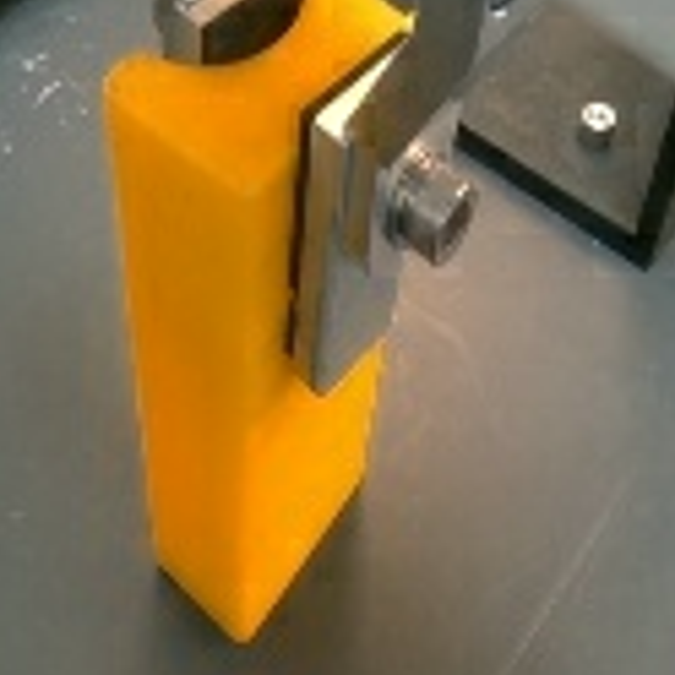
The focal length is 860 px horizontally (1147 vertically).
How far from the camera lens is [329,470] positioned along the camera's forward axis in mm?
191

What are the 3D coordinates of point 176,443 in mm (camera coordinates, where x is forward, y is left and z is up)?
(165, 32, -16)

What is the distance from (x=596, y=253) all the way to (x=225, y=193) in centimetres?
16.6

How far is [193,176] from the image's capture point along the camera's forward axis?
0.407 feet

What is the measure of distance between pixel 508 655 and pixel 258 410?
80mm

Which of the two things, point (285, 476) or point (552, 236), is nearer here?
point (285, 476)

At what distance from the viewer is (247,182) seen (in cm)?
12.1

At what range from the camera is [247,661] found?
186 millimetres

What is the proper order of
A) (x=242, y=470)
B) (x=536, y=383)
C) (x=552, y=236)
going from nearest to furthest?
(x=242, y=470)
(x=536, y=383)
(x=552, y=236)

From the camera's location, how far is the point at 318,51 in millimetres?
136

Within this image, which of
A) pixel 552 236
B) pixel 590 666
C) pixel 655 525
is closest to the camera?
pixel 590 666

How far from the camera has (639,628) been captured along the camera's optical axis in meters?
0.20

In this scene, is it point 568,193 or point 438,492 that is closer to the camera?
point 438,492

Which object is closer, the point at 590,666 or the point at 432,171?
the point at 432,171

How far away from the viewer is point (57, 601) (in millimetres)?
191

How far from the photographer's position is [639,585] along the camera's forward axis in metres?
0.20

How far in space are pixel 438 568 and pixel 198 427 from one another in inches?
2.88

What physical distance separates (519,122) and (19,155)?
16.1 centimetres

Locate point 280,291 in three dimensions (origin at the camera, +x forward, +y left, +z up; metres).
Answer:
(0.139, 0.009, 0.005)

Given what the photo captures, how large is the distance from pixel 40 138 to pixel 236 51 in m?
0.17

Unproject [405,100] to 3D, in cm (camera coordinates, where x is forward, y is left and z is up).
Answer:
(11.6, -0.8, 2.3)

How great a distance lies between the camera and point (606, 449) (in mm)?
224

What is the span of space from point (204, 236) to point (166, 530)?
0.07m
